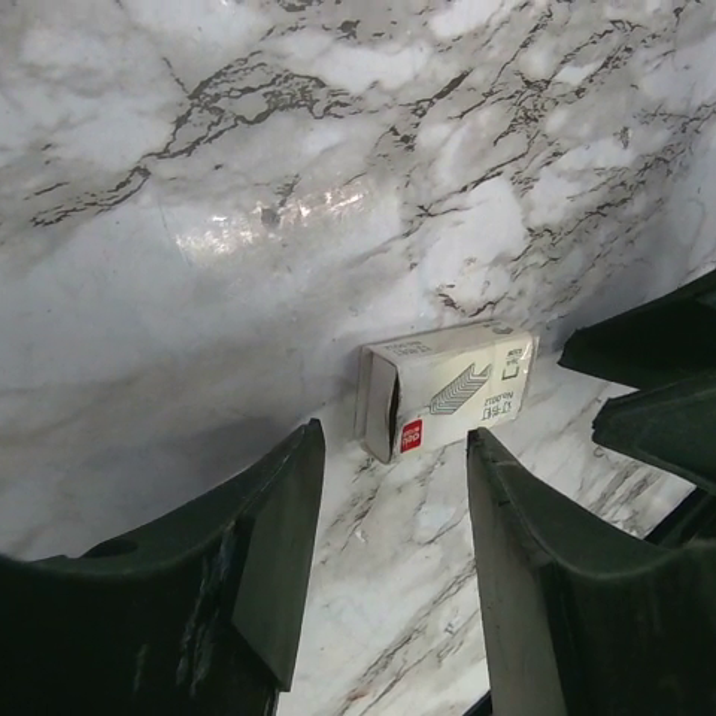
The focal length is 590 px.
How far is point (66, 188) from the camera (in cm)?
10.0
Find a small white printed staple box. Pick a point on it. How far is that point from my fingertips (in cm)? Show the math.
Where the fingertips would meet: pixel (393, 438), depth ≈ 14.9 cm
Small white printed staple box: pixel (433, 387), depth ≈ 16.0 cm
Ahead = object depth - fingertip depth = 16.0 - 14.9 = 1.1 cm
Right of the fingertips ≈ 1.0 cm
Down from the fingertips ≈ -1.3 cm
Distance = sqrt(ahead^2 + right^2 + down^2) = sqrt(1.1^2 + 1.0^2 + (-1.3)^2) = 2.0 cm
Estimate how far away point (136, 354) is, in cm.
11.9
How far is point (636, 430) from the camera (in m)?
0.17
